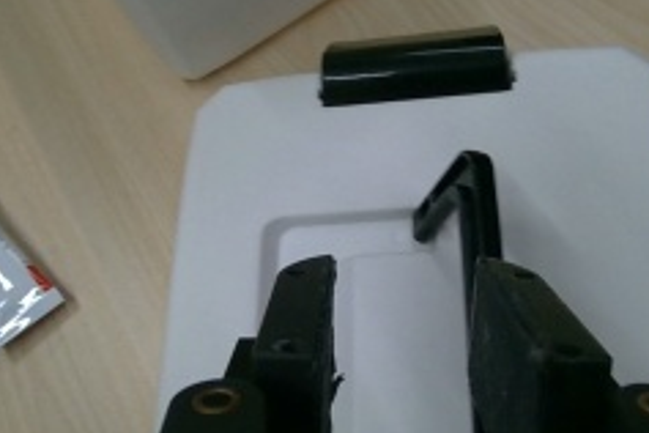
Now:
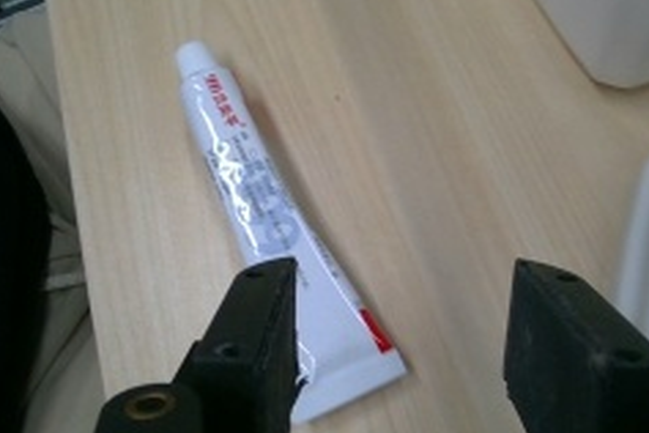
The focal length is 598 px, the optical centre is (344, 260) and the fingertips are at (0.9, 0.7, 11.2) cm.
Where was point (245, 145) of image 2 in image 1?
out of view
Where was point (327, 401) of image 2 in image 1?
[10, 332]
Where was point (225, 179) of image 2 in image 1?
out of view
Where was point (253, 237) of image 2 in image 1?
out of view
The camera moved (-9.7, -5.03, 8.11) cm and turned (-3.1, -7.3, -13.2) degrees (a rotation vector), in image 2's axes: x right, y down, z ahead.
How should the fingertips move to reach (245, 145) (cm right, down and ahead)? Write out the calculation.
Match in image 1: out of view, so can't triangulate
Depth ~ 18.6 cm
Right of the camera = (x - centre x) * depth / focal length = (245 - 344) * 18.6 / 598 = -3.1 cm
Down from the camera = (y - centre y) * depth / focal length = (145 - 260) * 18.6 / 598 = -3.6 cm
Offset = (right, down, depth) - fingertips = (-3.1, -3.6, 18.6) - (0.9, 0.7, 11.2) = (-4.0, -4.3, 7.4) cm
Between the fingers? no
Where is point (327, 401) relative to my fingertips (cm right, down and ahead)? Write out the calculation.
Match in image 1: (10, 332)
Lens distortion: small
Corrected for the turn = (10, 332) rotated by (3.1, 7.3, 13.2) degrees = (100, 231)
Shift in x = 100 - 327 = -227 px
Pixels from centre = 100 - 344 = -244 px
Depth = (focal length * move right - pixels from centre * move ahead) / shift = (598 * (-9.7) - (-244) * 8.11) / (-227) = (-5800.6 - (-1978.84)) / (-227) = -3821.76 / (-227) = 16.8 cm
Right of the camera = (x - centre x) * depth / focal length = (327 - 344) * 16.8 / 598 = -0.5 cm
Down from the camera = (y - centre y) * depth / focal length = (401 - 260) * 16.8 / 598 = 4.0 cm
Offset = (right, down, depth) - fingertips = (-0.5, 4.0, 16.8) - (0.9, 0.7, 11.2) = (-1.4, 3.3, 5.6) cm
Between the fingers? no
